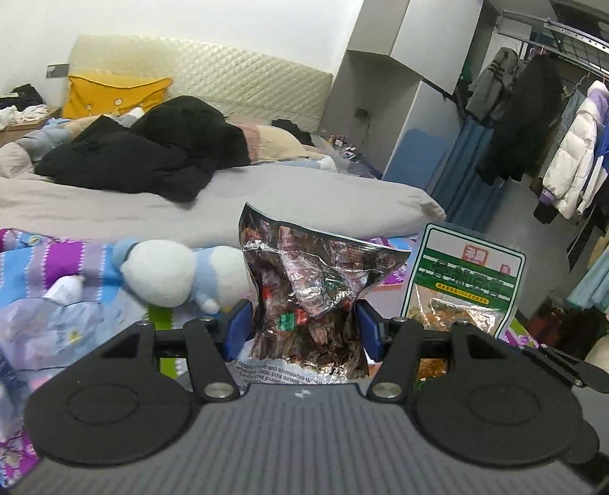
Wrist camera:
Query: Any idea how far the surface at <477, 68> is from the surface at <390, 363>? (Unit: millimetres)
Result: 2693
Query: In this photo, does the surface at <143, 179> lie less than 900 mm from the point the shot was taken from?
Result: yes
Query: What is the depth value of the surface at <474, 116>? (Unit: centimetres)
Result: 133.0
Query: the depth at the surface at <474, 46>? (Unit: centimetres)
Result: 163.0
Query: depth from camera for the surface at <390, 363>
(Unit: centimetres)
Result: 7.1
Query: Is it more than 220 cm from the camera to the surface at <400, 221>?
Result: no
